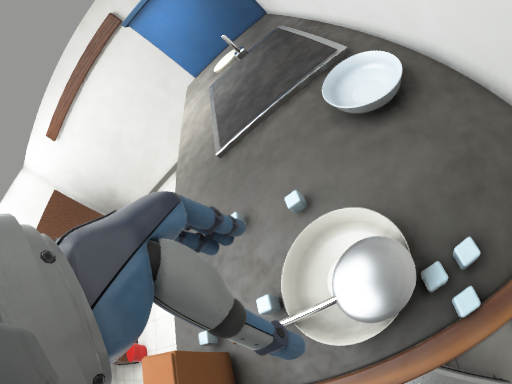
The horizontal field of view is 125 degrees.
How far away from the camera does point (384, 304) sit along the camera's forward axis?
0.199m

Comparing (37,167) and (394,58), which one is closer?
(394,58)

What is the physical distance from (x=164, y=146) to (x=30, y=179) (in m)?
2.467

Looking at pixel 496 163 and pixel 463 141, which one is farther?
pixel 463 141

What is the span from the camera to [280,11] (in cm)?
108.8

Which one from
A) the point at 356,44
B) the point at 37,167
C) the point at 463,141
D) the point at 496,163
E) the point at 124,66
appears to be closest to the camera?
the point at 496,163

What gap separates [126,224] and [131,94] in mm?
2975

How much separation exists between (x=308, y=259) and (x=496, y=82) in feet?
1.466

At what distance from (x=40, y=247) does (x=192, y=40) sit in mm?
1817

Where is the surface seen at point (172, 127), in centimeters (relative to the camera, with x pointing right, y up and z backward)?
(-108.1, 83.5, -283.4)

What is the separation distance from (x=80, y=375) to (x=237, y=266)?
44.7 cm

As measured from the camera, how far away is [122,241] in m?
0.063

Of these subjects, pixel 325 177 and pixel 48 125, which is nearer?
pixel 325 177

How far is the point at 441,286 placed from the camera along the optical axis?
20.9cm

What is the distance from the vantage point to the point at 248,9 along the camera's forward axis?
1.327 metres

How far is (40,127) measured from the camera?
221.4 centimetres

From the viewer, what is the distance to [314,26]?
2.482 feet

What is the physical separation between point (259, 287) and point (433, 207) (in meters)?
0.314

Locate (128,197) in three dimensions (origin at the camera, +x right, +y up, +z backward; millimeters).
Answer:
(-2088, -90, -3462)

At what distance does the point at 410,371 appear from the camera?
0.170 metres

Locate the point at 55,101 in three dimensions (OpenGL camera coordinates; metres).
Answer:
(-2.577, 1.163, -2.081)

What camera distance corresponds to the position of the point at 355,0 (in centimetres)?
42.9

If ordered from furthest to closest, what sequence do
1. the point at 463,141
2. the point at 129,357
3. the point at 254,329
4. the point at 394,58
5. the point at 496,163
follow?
the point at 129,357
the point at 394,58
the point at 463,141
the point at 496,163
the point at 254,329
